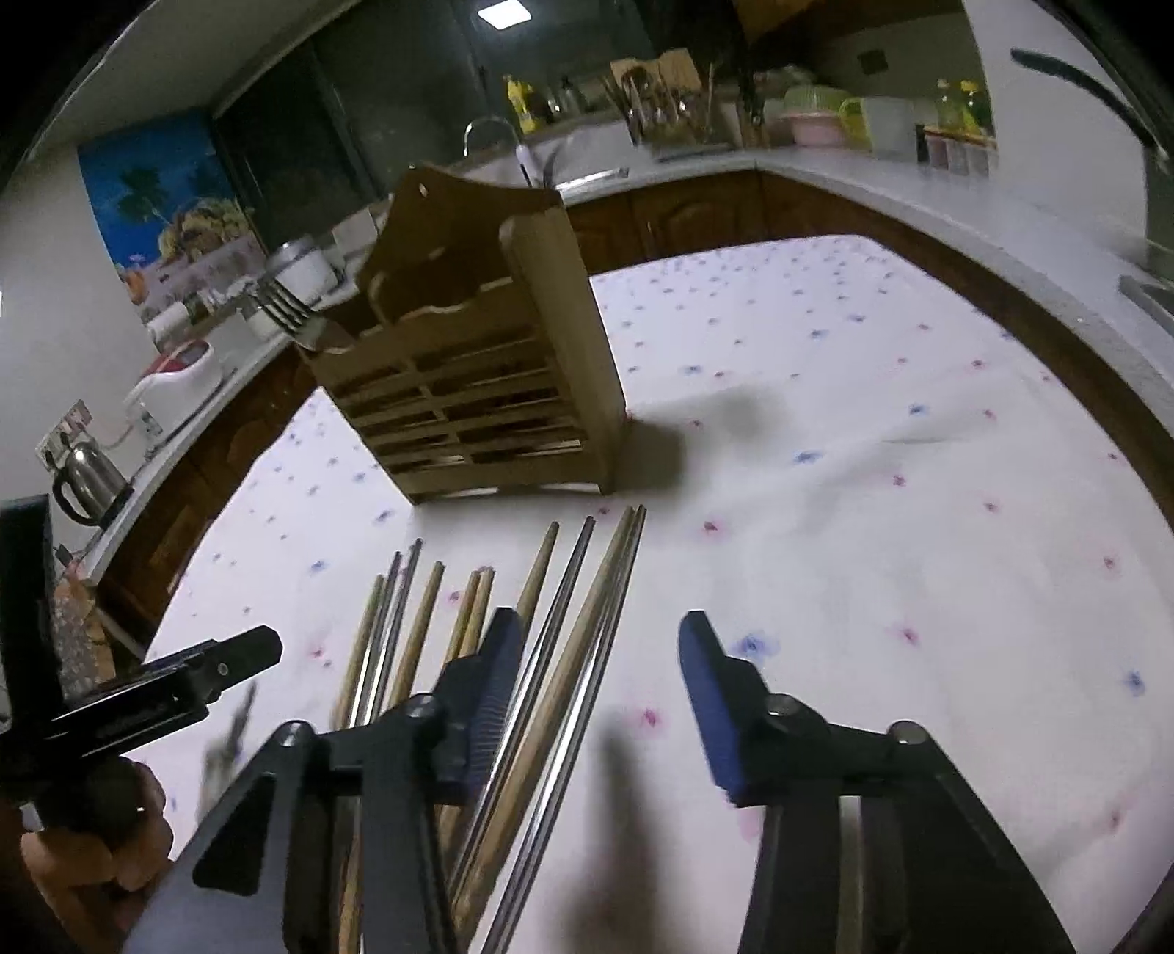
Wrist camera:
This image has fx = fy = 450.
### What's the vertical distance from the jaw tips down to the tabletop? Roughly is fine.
The drop is 41 mm.

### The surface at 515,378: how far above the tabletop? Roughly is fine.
Its height is 71 mm.

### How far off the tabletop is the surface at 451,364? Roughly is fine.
It's 86 mm up.

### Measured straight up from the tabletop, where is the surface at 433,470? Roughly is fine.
It's 24 mm up.

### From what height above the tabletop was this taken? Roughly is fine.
It's 153 mm up.

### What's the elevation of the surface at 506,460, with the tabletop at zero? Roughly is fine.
It's 24 mm up.

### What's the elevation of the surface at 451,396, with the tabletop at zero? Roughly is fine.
It's 69 mm up.

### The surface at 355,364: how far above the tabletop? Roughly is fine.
It's 102 mm up.

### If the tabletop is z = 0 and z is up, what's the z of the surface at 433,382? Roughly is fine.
Its height is 78 mm.

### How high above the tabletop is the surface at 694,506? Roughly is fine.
Its height is 0 mm.

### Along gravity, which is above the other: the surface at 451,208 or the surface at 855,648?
The surface at 451,208 is higher.

